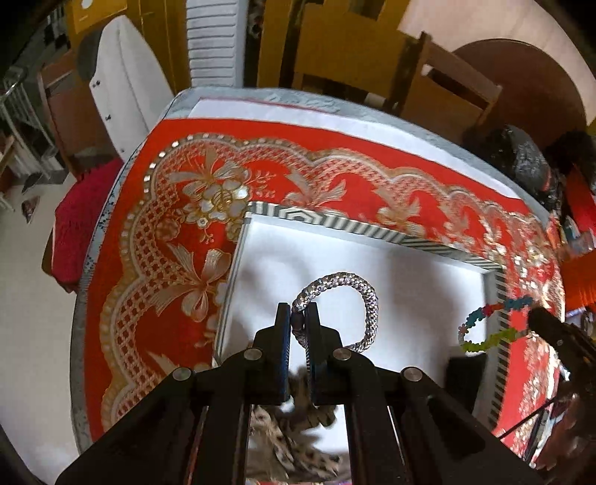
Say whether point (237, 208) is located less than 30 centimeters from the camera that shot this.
yes
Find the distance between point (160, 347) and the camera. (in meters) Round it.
approximately 0.16 meters
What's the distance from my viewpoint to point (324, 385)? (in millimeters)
approximately 68 millimeters
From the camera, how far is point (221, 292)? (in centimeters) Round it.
approximately 19 centimeters
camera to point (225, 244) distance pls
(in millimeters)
approximately 206 millimeters
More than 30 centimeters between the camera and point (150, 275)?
no
